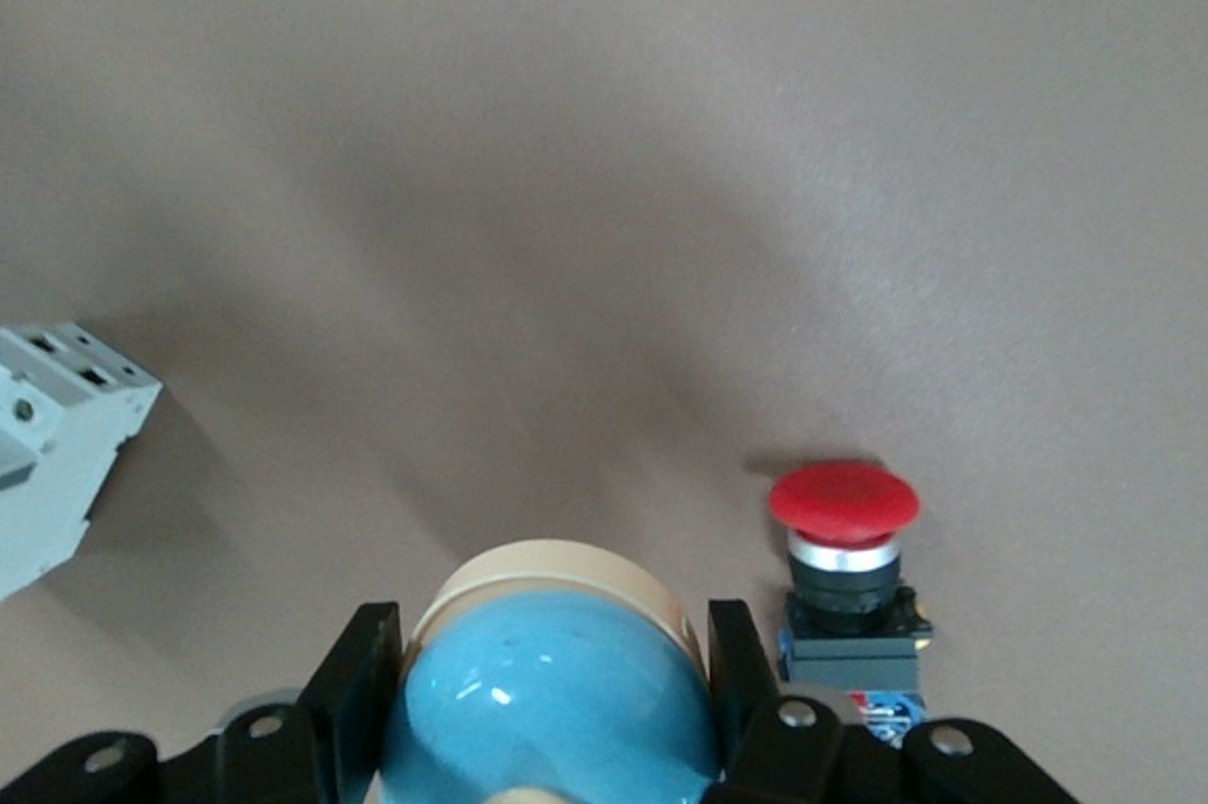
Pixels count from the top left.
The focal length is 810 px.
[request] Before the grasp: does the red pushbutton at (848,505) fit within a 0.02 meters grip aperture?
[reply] No
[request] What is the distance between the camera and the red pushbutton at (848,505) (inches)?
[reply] 8.1
